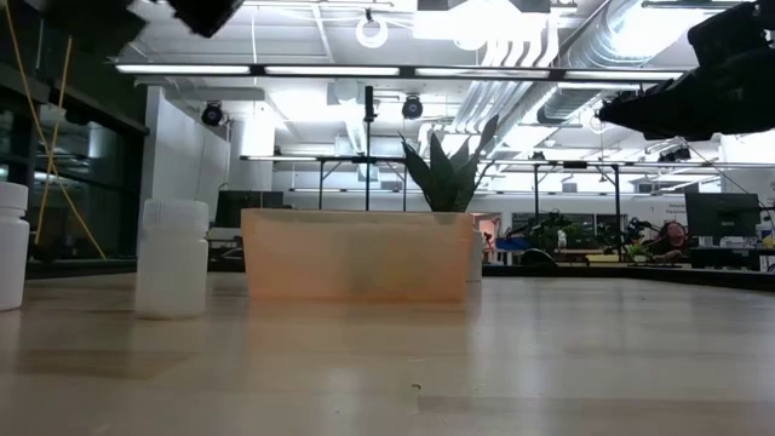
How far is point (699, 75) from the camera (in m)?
0.350
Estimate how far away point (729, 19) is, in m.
0.352
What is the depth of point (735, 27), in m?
0.347
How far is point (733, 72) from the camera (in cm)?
35.5
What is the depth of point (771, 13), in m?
0.330
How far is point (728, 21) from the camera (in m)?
0.352
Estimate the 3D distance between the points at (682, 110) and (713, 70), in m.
0.059
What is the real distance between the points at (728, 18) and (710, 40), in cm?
2.4
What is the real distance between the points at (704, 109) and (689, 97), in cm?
1.9
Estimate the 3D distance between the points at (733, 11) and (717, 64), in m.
0.047
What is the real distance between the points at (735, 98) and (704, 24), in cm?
9.7
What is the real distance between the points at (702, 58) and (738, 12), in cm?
5.5
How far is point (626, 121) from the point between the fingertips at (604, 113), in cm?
2.3
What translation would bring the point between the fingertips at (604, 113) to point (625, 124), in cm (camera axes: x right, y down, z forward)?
2.3, 1.0, 0.3
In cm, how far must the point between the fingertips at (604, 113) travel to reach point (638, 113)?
3.0
